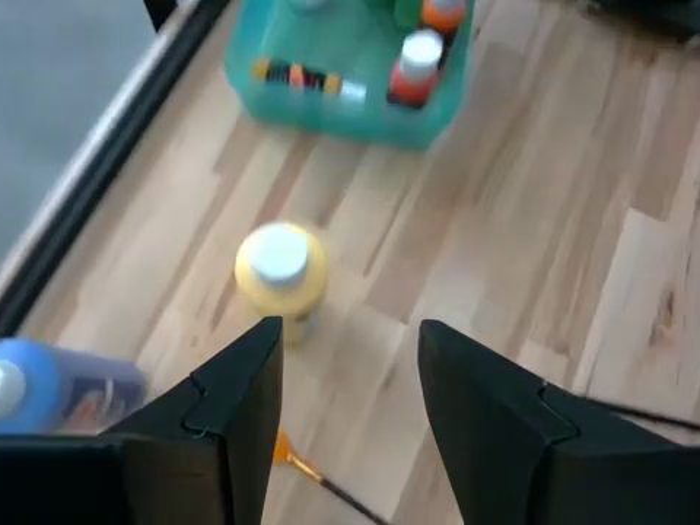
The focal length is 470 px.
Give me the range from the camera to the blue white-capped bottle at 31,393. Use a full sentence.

The estimated depth of the blue white-capped bottle at 31,393 from the camera is 21.2 centimetres.

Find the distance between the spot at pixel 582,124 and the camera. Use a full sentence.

The spot at pixel 582,124 has a depth from the camera of 44.3 centimetres.

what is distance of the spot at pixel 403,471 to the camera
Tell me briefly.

The depth of the spot at pixel 403,471 is 34.8 centimetres.

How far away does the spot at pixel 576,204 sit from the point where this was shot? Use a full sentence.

In camera coordinates, the spot at pixel 576,204 has a depth of 42.0 centimetres.

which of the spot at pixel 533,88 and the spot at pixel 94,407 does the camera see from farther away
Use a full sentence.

Looking at the spot at pixel 533,88 and the spot at pixel 94,407, the one further back is the spot at pixel 533,88.

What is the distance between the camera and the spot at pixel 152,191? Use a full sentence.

In camera coordinates, the spot at pixel 152,191 has a depth of 39.2 centimetres.

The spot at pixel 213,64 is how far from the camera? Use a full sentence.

From where the picture was taken, the spot at pixel 213,64 is about 43.2 centimetres away.

